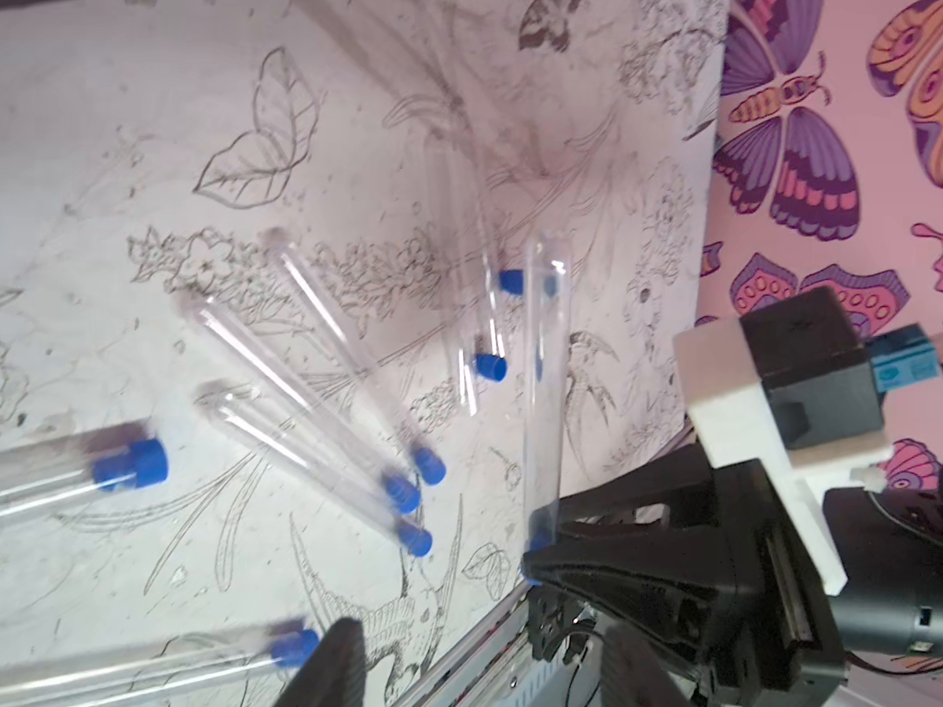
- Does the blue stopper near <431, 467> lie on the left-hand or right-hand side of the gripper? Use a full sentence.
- Relative to my fingers, the blue stopper near <431, 467> is on my left.
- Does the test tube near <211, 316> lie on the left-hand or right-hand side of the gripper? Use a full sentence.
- Relative to my fingers, the test tube near <211, 316> is on my left.
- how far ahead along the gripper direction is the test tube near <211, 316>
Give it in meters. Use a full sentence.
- Measured along the approach axis, the fingertips are short of the test tube near <211, 316> by 0.131 m.
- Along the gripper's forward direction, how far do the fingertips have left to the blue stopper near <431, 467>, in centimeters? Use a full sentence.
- Along the tool axis, the blue stopper near <431, 467> sits beyond the tool tip by 18.8 cm.
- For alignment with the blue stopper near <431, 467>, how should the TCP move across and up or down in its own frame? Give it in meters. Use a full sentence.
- To center the blue stopper near <431, 467> on the tool axis, the gripper moves 0.033 m left and 0.111 m down.
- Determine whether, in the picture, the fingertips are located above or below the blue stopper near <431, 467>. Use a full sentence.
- The fingertips appear below the blue stopper near <431, 467> in the picture.
